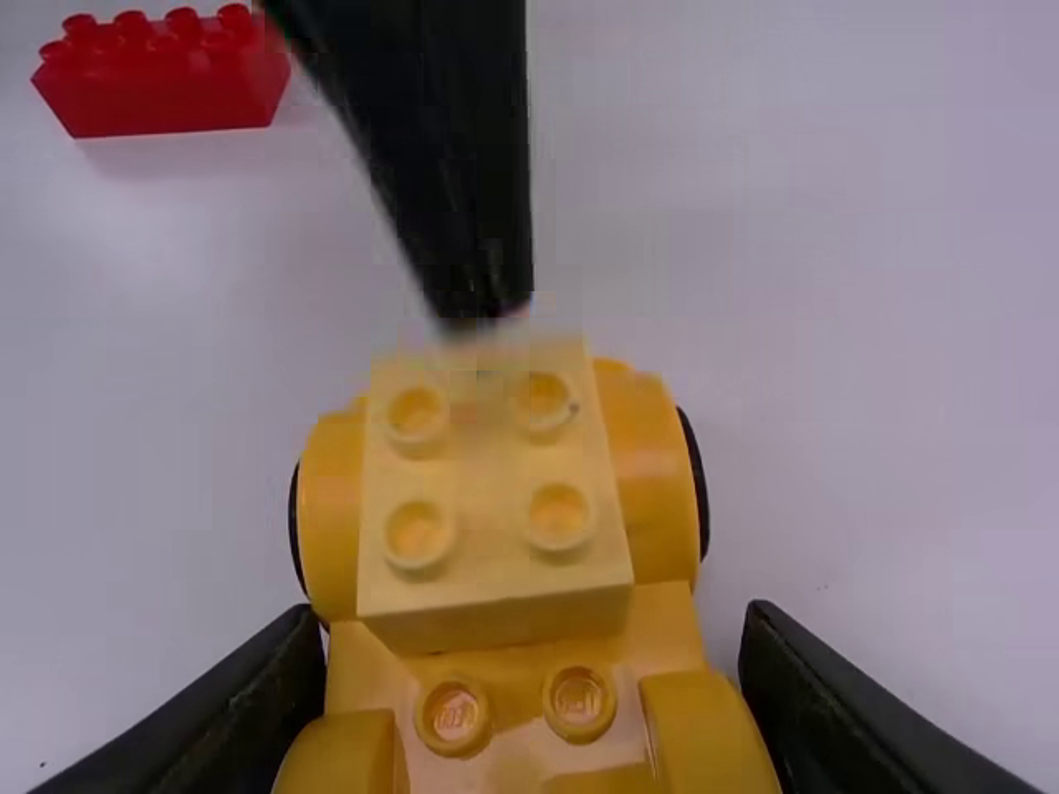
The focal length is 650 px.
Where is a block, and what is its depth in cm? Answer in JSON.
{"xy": [493, 545], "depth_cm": 7.7}
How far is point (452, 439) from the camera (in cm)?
8.3
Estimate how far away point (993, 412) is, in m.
0.125
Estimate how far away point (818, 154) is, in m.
0.173
